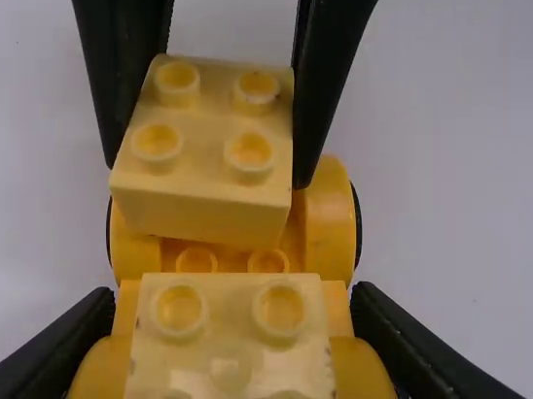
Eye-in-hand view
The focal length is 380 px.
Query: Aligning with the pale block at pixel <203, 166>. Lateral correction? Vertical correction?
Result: Left by 0.5 cm / up by 4.3 cm
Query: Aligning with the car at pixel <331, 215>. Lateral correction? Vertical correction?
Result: Right by 2.2 cm / up by 2.7 cm
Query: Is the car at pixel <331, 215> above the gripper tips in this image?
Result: Yes
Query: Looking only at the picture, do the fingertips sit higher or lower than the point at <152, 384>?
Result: Higher
